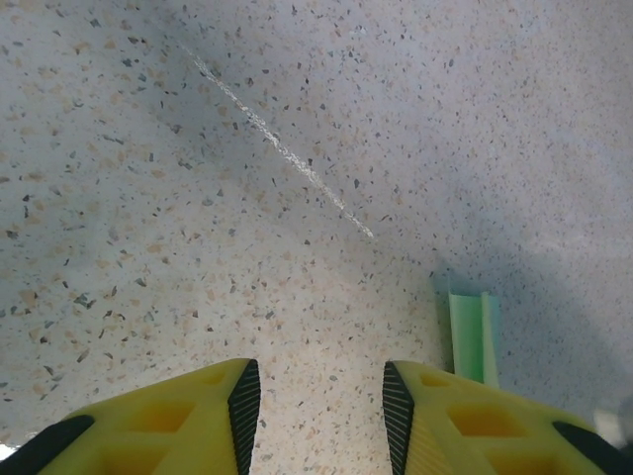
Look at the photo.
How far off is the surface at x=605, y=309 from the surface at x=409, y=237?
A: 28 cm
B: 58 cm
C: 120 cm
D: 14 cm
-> A
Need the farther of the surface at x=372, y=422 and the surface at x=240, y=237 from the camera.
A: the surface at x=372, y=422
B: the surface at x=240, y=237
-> A
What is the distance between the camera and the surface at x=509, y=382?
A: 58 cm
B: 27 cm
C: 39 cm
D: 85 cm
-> B
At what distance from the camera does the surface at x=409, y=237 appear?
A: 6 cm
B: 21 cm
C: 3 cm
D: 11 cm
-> B
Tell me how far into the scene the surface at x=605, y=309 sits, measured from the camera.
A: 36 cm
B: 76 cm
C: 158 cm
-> A
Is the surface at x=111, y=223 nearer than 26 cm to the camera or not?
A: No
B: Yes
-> B
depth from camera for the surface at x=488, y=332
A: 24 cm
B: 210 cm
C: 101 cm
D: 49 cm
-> A
